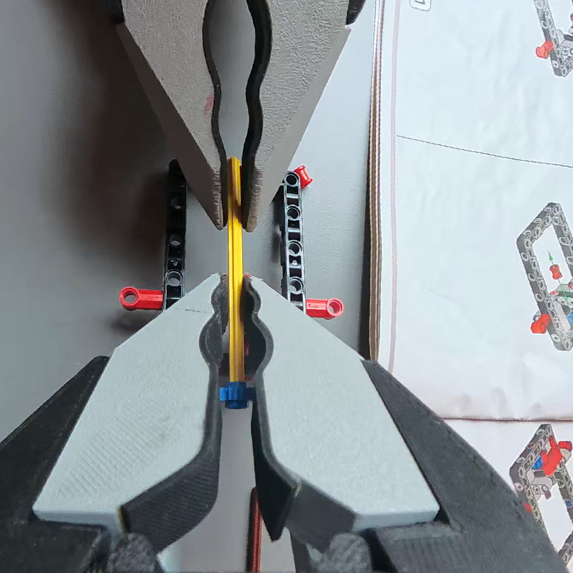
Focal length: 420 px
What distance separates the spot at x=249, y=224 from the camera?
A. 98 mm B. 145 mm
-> B
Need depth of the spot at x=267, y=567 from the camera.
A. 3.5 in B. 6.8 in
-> B
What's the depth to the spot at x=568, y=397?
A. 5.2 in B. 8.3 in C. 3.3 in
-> B
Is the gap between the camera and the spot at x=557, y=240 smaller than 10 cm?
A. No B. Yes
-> A
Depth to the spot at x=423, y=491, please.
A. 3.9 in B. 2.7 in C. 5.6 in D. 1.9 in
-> B
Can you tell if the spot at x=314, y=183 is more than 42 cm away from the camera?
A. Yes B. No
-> B
